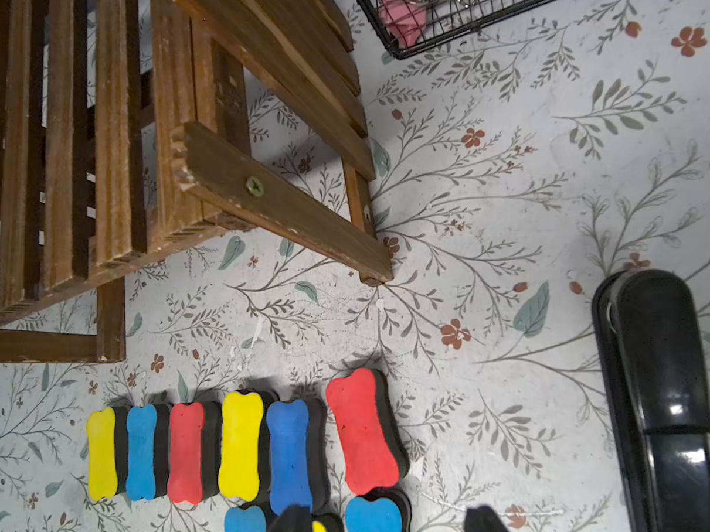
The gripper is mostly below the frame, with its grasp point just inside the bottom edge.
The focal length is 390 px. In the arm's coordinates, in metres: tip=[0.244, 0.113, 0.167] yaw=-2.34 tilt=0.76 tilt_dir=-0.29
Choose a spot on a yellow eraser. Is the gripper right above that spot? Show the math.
Yellow eraser: pixel (242, 475)
Going straight down, the gripper lands at: (500, 441)
Offset right in the picture: about -0.183 m
Offset up in the picture: about -0.031 m
Picture right, in the arm's axes = (cos(yaw), sin(yaw)) = (cos(-2.34), sin(-2.34)) = (-0.696, -0.718)
Picture up, in the arm's axes = (-sin(yaw), cos(yaw)) = (0.718, -0.696)
Move = offset right * picture right + offset up * picture up = -0.183 * (-0.696, -0.718) + (-0.031) * (0.718, -0.696) = (0.105, 0.153) m
New position = tip + move = (0.244, 0.113) + (0.105, 0.153) = (0.349, 0.266) m
Length of the move = sqrt(0.105^2 + 0.153^2) = 0.186 m
Lined up (within 0.02 m)? 0.186 >= 0.02, so no
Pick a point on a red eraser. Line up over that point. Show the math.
Red eraser: pixel (375, 453)
Going straight down, the gripper lands at: (500, 441)
Offset right in the picture: about -0.074 m
Offset up in the picture: about -0.009 m
Picture right, in the arm's axes = (cos(yaw), sin(yaw)) = (cos(-2.34), sin(-2.34)) = (-0.696, -0.718)
Picture up, in the arm's axes = (-sin(yaw), cos(yaw)) = (0.718, -0.696)
Move = offset right * picture right + offset up * picture up = -0.074 * (-0.696, -0.718) + (-0.009) * (0.718, -0.696) = (0.045, 0.059) m
New position = tip + move = (0.244, 0.113) + (0.045, 0.059) = (0.289, 0.172) m
Length of the move = sqrt(0.045^2 + 0.059^2) = 0.074 m
Lined up before moving (within 0.02 m)? 0.074 >= 0.02, so no
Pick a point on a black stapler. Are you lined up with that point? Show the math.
Black stapler: pixel (649, 341)
Going straight down, the gripper lands at: (500, 441)
Offset right in the picture: about 0.074 m
Offset up in the picture: about 0.049 m
Picture right, in the arm's axes = (cos(yaw), sin(yaw)) = (cos(-2.34), sin(-2.34)) = (-0.696, -0.718)
Picture up, in the arm's axes = (-sin(yaw), cos(yaw)) = (0.718, -0.696)
Move = offset right * picture right + offset up * picture up = 0.074 * (-0.696, -0.718) + 0.049 * (0.718, -0.696) = (-0.016, -0.087) m
New position = tip + move = (0.244, 0.113) + (-0.016, -0.087) = (0.228, 0.026) m
Length of the move = sqrt((-0.016)^2 + (-0.087)^2) = 0.088 m
Lined up (within 0.02 m)? 0.088 >= 0.02, so no
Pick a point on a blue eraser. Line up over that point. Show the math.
Blue eraser: pixel (148, 419)
Going straight down, the gripper lands at: (500, 441)
Offset right in the picture: about -0.291 m
Offset up in the picture: about 0.002 m
Picture right, in the arm's axes = (cos(yaw), sin(yaw)) = (cos(-2.34), sin(-2.34)) = (-0.696, -0.718)
Picture up, in the arm's axes = (-sin(yaw), cos(yaw)) = (0.718, -0.696)
Move = offset right * picture right + offset up * picture up = -0.291 * (-0.696, -0.718) + 0.002 * (0.718, -0.696) = (0.204, 0.208) m
New position = tip + move = (0.244, 0.113) + (0.204, 0.208) = (0.448, 0.321) m
Length of the move = sqrt(0.204^2 + 0.208^2) = 0.291 m
Lined up before moving (within 0.02 m)? 0.291 >= 0.02, so no
